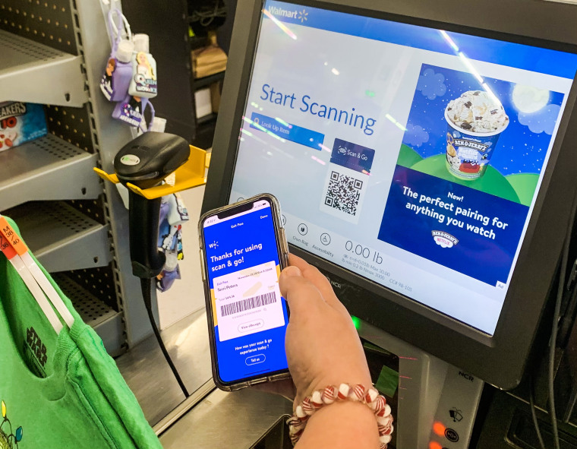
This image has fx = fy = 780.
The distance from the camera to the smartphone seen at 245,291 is 60 centimeters.
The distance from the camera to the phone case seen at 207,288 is 61 centimeters.
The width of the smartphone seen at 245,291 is 6 centimeters.
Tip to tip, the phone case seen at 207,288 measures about 15 centimeters.
